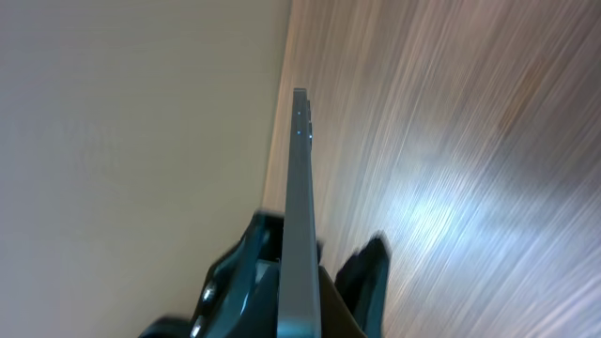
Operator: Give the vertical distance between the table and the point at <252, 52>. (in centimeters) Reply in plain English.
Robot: Its height is 7.1 centimetres.
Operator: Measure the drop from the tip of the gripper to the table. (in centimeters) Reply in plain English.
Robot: I'd estimate 34.1 centimetres.
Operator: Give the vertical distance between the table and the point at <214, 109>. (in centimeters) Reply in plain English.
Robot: It's 14.0 centimetres up.
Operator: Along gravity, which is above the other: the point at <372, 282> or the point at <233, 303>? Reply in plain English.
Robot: It's the point at <233, 303>.
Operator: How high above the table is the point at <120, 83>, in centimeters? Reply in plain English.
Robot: Its height is 28.8 centimetres.
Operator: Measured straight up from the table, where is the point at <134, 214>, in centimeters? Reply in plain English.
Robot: Its height is 29.4 centimetres.
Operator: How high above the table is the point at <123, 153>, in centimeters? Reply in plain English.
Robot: It's 29.8 centimetres up.
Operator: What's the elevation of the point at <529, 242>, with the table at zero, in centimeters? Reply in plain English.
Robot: It's 0.0 centimetres up.
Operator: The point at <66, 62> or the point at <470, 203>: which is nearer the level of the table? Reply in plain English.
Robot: The point at <470, 203> is lower.
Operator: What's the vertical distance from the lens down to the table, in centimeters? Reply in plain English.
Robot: The camera is at 39.1 centimetres.
